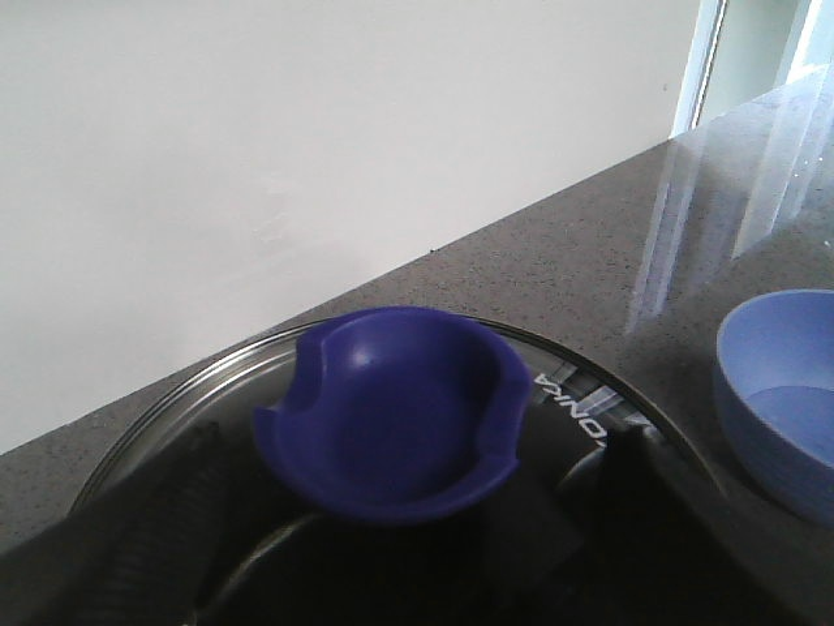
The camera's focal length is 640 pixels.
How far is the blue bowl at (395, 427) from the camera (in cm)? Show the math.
Actual span ≈ 5.2 cm
Edge pixels: (287, 394), (518, 437)
Apparent span = √((518 − 287)² + (437 − 394)²) = 235 px
Depth = focal length × actual span ÷ apparent span = 640 × 5.2 ÷ 235 = 14.2 cm
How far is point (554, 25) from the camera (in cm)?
51.0
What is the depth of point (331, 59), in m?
0.39
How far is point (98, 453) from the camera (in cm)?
36.5
